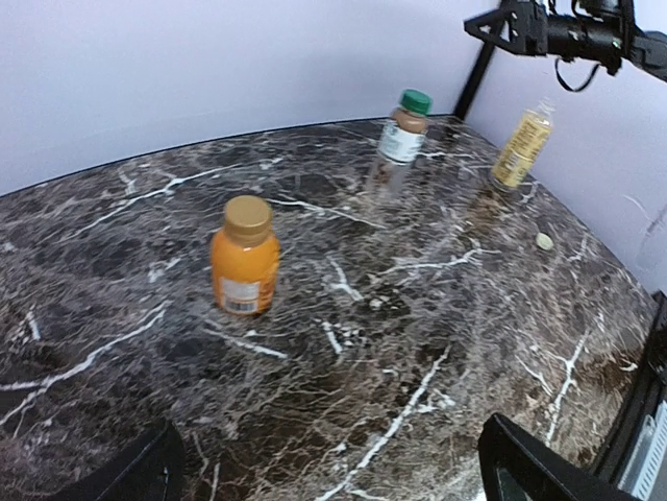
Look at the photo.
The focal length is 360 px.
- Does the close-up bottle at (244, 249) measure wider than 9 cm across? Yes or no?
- no
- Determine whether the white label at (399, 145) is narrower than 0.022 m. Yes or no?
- no
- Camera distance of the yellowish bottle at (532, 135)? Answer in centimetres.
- 55.7 cm
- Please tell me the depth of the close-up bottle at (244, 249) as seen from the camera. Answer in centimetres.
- 29.1 cm
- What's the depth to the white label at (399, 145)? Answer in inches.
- 17.9 in
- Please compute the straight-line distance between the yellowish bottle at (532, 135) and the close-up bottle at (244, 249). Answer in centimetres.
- 56.1 cm
